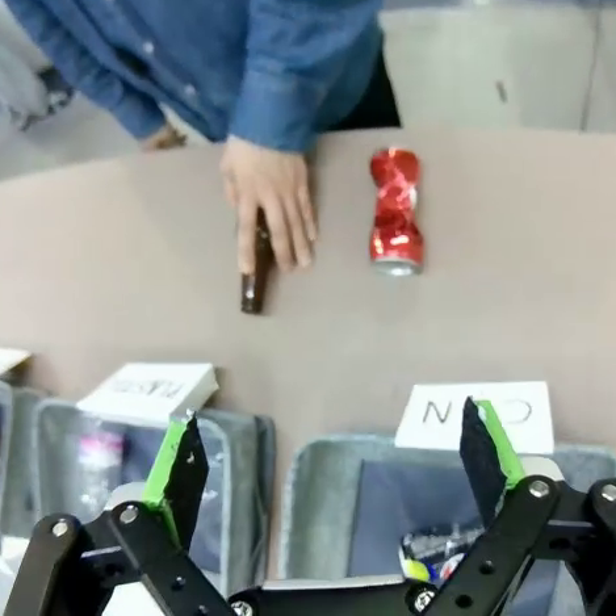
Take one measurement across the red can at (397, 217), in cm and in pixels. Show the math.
Physical size ≈ 13.3 cm
Edges: (397, 149), (397, 275)
Size in pixels = 275 - 149 = 126 px
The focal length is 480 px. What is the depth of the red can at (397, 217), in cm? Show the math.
Distance = focal length * physical size / size in pixels = 480 * 13.3 / 126 = 50.7 cm
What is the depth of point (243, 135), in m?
0.484
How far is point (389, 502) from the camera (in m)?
0.447
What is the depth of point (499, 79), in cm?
137.5
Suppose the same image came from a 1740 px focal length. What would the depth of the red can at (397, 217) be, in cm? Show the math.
Distance = focal length * physical size / size in pixels = 1740 * 13.3 / 126 = 183.7 cm
